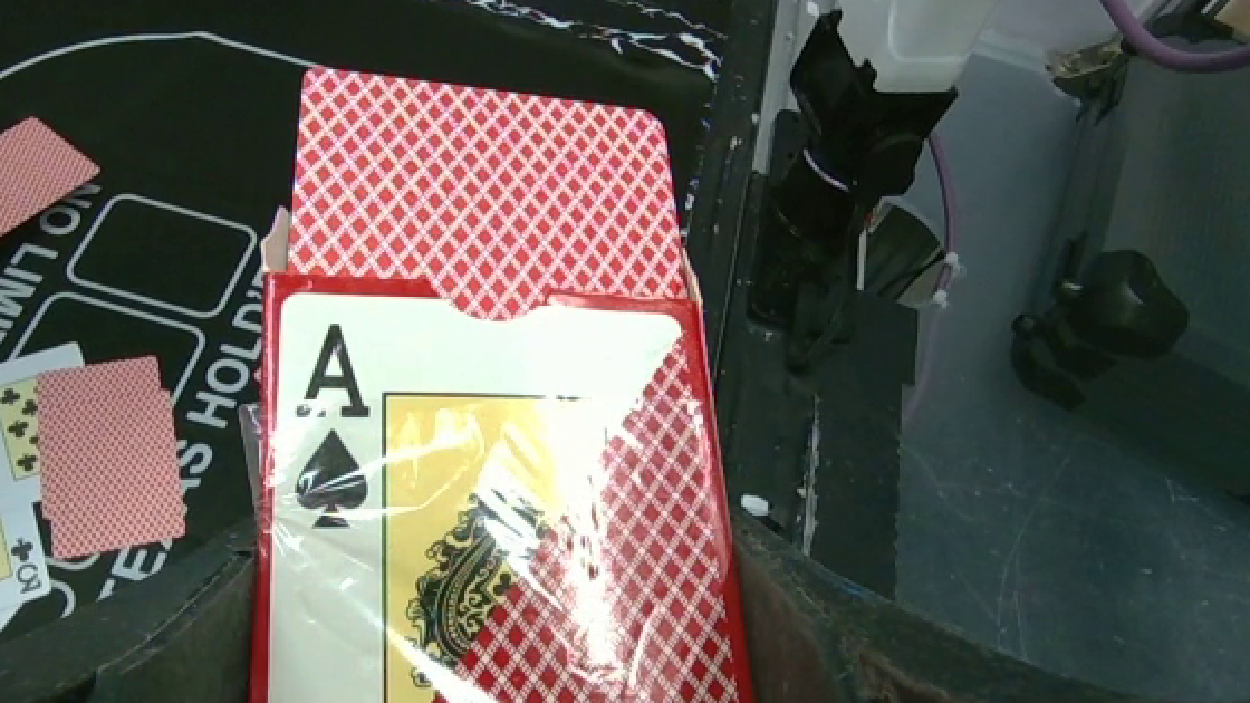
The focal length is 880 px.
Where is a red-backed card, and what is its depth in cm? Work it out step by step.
Pixel: (483, 181)
Edge pixels: (294, 180), (678, 226)
Size in the image = sqrt((678 - 294)^2 + (226 - 180)^2) = 387 px
Physical size ≈ 6.1 cm
Depth = focal length * physical size / size in the image = 880 * 6.1 / 387 = 13.9 cm
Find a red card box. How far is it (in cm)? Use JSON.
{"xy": [494, 628], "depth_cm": 11.0}
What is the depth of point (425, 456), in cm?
11.7
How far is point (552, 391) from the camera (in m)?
0.124
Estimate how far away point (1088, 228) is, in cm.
55.5
